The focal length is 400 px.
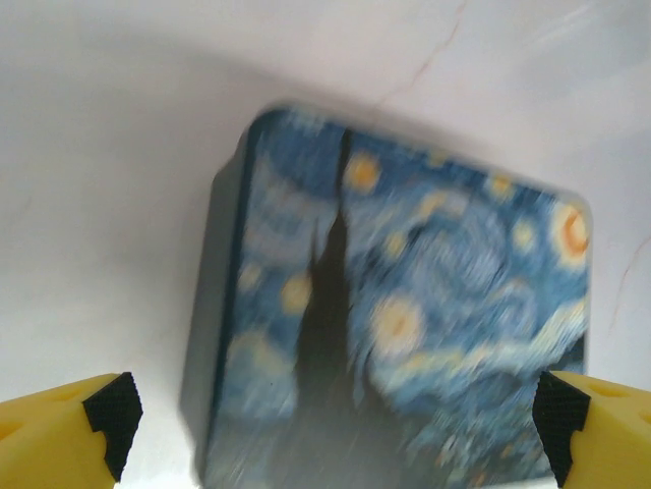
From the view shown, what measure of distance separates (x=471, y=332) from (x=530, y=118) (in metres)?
0.213

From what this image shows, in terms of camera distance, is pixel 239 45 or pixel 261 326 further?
pixel 239 45

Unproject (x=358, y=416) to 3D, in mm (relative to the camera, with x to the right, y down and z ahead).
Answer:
(11, 58, 135)

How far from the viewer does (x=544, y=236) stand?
0.596ft

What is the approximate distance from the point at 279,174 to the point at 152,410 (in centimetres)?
11.8

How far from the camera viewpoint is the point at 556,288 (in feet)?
0.602

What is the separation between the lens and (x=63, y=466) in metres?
0.071

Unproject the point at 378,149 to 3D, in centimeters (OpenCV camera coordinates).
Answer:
(1.9, -3.4, 14.4)

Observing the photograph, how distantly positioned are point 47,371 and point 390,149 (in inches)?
6.21

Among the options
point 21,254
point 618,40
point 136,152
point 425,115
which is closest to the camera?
point 21,254

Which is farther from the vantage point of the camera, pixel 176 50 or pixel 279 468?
pixel 176 50

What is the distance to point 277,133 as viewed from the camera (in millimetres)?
131

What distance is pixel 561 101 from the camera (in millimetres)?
318

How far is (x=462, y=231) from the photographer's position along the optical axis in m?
0.160

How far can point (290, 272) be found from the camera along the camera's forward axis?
0.128 m

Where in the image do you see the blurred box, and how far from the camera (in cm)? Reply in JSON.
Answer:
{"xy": [407, 316], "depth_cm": 14.6}

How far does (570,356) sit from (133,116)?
22.8 centimetres

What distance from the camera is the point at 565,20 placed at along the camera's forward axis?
0.328m
